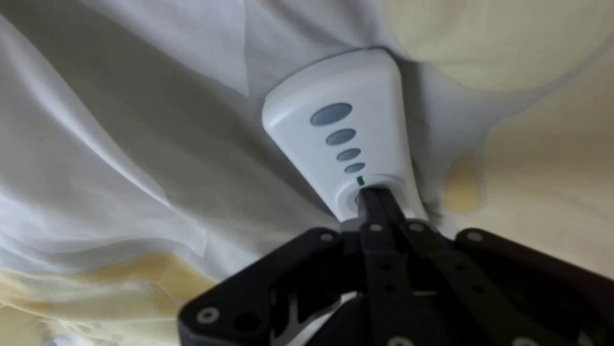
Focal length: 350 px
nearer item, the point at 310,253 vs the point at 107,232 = The point at 310,253
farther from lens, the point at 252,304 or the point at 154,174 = The point at 154,174
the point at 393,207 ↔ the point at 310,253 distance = 52mm
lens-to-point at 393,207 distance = 146mm
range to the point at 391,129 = 141mm
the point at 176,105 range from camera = 156mm
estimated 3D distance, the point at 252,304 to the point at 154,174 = 84mm
